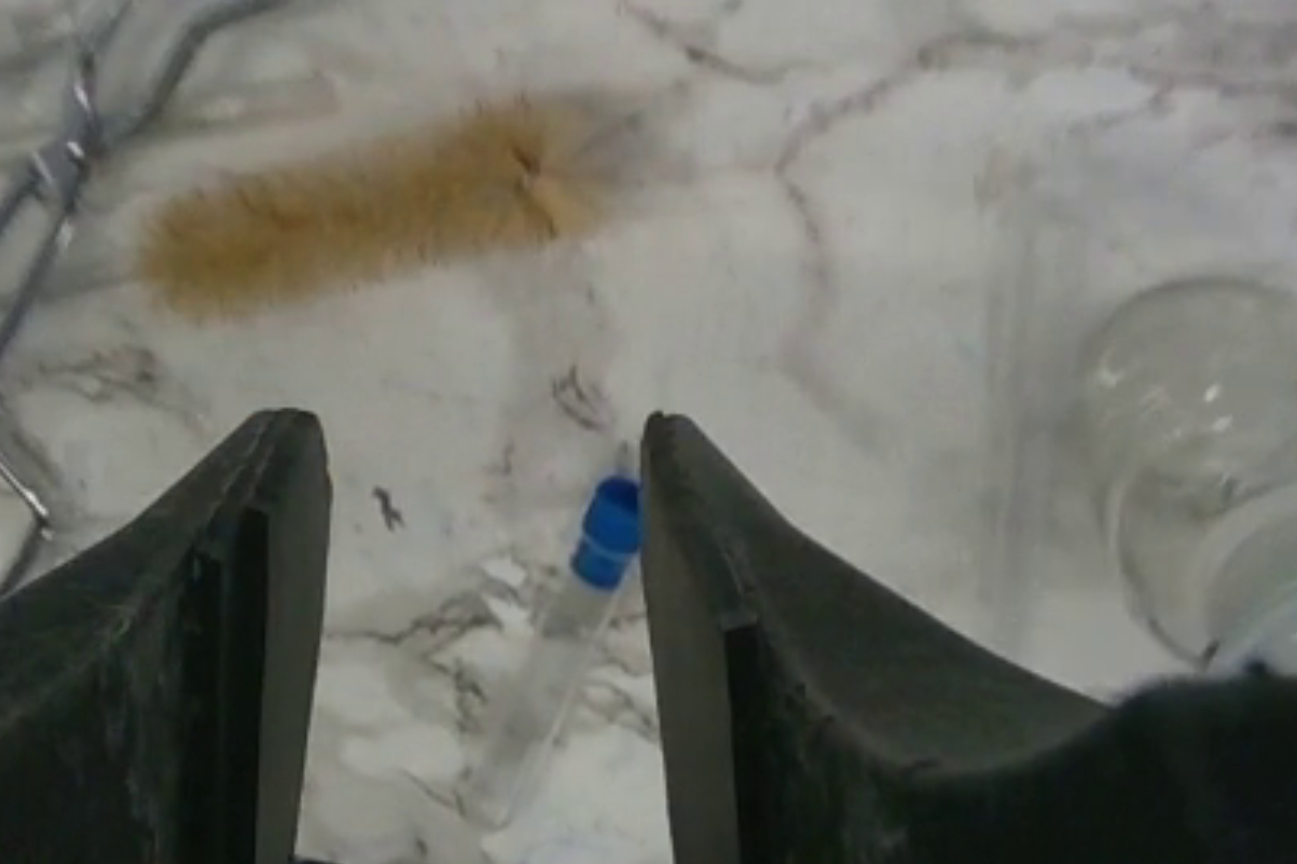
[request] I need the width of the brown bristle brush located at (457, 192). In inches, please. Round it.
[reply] 1 inch.
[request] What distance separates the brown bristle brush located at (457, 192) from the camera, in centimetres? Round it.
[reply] 25 centimetres.
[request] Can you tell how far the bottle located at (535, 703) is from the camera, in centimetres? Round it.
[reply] 29 centimetres.
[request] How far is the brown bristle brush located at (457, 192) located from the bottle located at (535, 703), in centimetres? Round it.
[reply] 11 centimetres.
